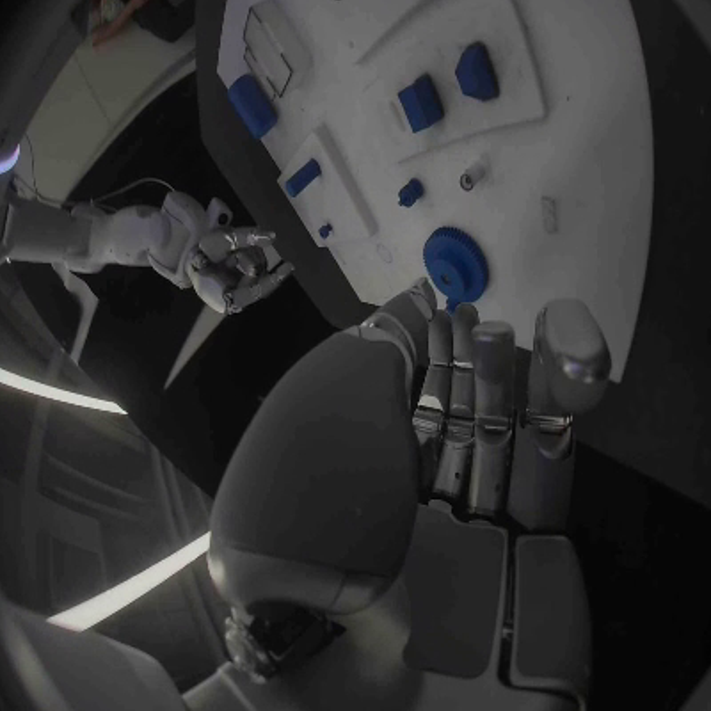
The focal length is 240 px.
> Let me know the depth of point column 331, row 287. Answer in cm. No need to be exact. Leave out the unit.
54
> Let me know the depth of point column 379, row 240. Answer in cm. No need to be exact. Leave out the unit.
27
> Let me know the depth of point column 336, row 103. Answer in cm. No need to be exact. Leave out the unit.
17
> Let me know the depth of point column 368, row 276. Answer in cm. No need to be exact. Leave out the unit.
36
> Let me know the depth of point column 464, row 103. Answer in cm. No need to be exact. Leave out the unit.
10
